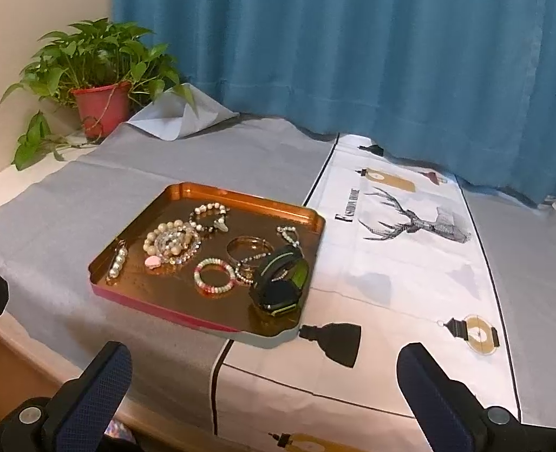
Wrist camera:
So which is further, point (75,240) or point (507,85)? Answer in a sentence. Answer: Ranking point (75,240) and point (507,85) by depth, the farther comes out as point (507,85).
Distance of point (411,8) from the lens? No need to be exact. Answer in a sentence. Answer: The picture puts point (411,8) at a depth of 22 in.
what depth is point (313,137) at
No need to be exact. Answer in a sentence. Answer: Point (313,137) has a depth from the camera of 32 in.
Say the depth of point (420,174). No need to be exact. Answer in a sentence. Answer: Looking through the camera, point (420,174) is about 28 in away.
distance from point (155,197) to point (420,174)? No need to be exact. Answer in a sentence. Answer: Measured point to point, point (155,197) and point (420,174) are 23 in apart.
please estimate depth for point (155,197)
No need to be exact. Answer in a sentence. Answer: The z-distance from the camera to point (155,197) is 20 in.
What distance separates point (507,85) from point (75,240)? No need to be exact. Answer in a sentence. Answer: Measured in 3D, the distance from point (507,85) to point (75,240) is 33 in.
